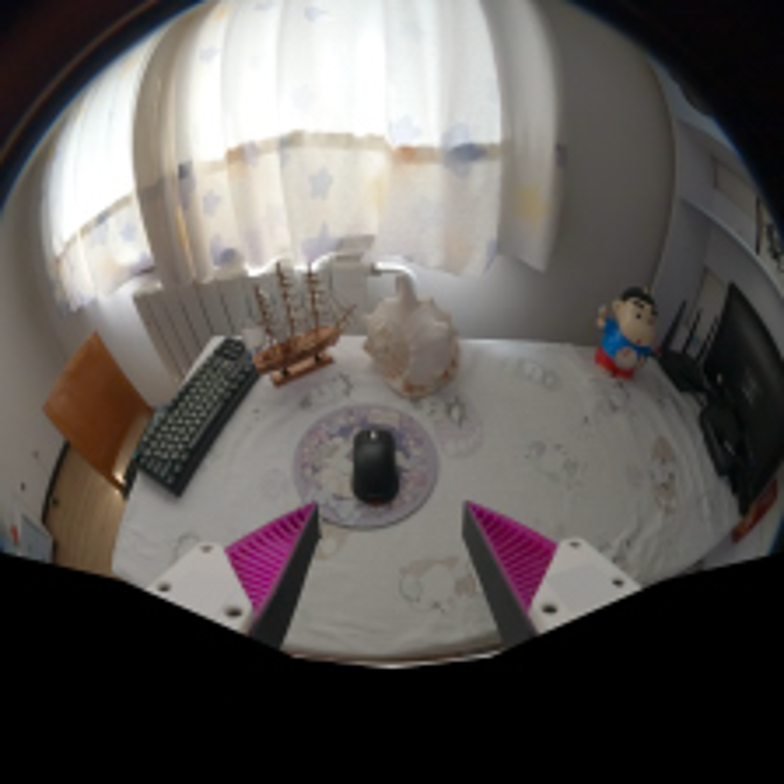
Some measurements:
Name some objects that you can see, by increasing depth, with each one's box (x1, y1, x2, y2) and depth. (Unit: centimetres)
black computer mouse: [354, 430, 399, 504]; 41.5 cm
black keyboard: [133, 340, 259, 497]; 42.1 cm
round purple mouse pad: [294, 406, 438, 528]; 47.5 cm
cartoon boy figurine: [595, 287, 658, 378]; 50.0 cm
large white seashell: [364, 276, 458, 399]; 51.4 cm
wooden model ship: [252, 262, 354, 385]; 55.0 cm
white radiator: [133, 259, 368, 382]; 83.4 cm

